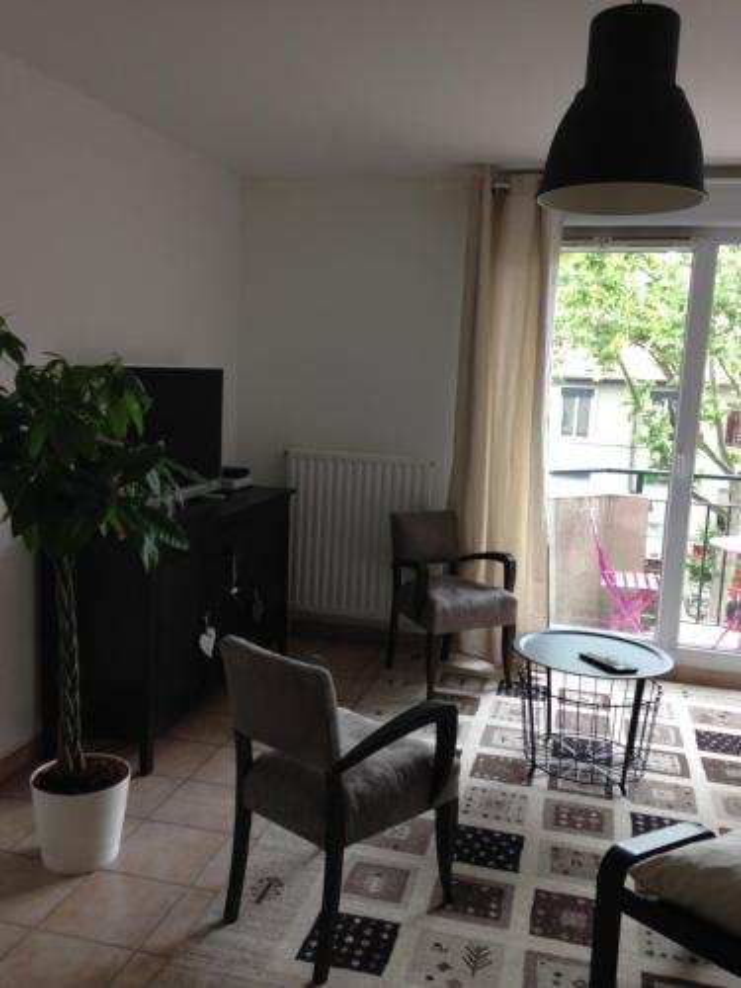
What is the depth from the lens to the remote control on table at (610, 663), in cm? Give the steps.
Edge pixels: (578, 654), (634, 674)
Physical span parallel to the image plane ≈ 21.3 cm
Apparent span = √((634 − 578)² + (674 − 654)²) = 59 px
Focal length ≈ 890 px
Depth = focal length × physical span ÷ apparent span = 890 × 21.3 ÷ 59 = 321.3 cm
